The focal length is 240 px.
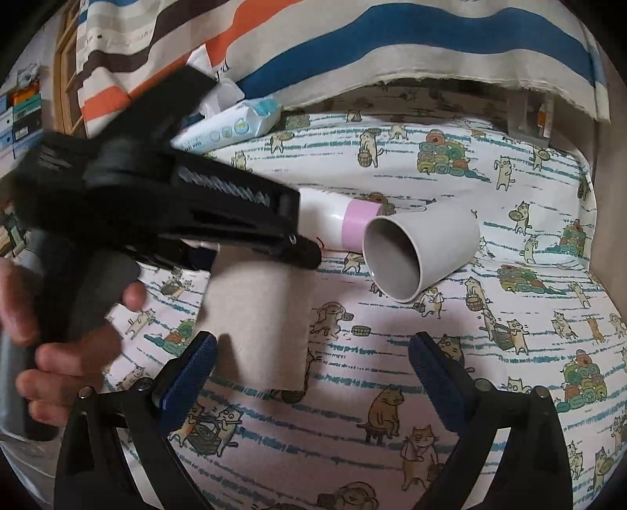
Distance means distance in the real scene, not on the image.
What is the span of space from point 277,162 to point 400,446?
0.36 meters

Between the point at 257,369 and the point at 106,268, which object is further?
the point at 257,369

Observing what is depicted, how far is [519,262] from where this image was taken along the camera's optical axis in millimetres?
267

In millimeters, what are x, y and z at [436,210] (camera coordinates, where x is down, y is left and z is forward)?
(-52, -118, 205)

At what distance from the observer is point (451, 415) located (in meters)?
0.06

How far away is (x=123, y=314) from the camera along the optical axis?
0.26 m

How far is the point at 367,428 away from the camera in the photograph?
0.13m

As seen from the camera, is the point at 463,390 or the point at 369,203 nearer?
the point at 463,390

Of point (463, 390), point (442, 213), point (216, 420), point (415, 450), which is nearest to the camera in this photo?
point (463, 390)

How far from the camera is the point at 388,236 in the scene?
24.9 cm

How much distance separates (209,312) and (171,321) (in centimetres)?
14.6

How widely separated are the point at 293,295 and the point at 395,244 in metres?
0.16

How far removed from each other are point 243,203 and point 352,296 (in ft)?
0.59

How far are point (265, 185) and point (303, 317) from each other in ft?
0.29

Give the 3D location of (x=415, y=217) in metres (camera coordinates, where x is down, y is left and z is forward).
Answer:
(-0.041, -0.089, 0.193)

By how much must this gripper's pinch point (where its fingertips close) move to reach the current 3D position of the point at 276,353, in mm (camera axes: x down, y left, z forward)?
(15, 22, 3)

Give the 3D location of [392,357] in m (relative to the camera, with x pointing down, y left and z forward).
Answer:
(0.074, -0.062, 0.174)

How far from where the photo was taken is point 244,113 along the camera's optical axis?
30.1 centimetres

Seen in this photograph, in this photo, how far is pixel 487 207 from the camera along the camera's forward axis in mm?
278

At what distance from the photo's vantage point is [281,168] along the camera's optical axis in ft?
1.08

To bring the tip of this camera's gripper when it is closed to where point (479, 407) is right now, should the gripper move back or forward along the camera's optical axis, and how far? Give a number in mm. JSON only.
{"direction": "back", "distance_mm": 76}

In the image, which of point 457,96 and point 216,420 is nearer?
point 216,420

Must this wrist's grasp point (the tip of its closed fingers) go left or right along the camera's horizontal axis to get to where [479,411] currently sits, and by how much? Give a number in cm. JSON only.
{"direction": "right", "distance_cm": 5.1}

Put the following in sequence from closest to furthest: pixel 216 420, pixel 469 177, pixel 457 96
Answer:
1. pixel 216 420
2. pixel 469 177
3. pixel 457 96

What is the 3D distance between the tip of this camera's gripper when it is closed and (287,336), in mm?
20

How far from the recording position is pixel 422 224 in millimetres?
188

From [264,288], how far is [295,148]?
0.25 metres
